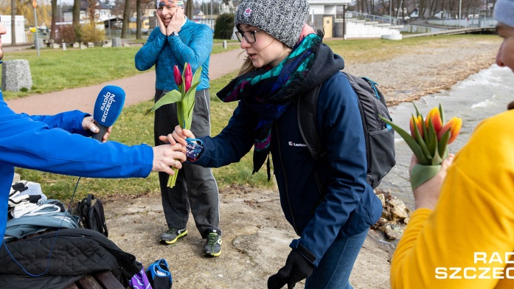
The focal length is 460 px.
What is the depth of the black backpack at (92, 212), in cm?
325.8
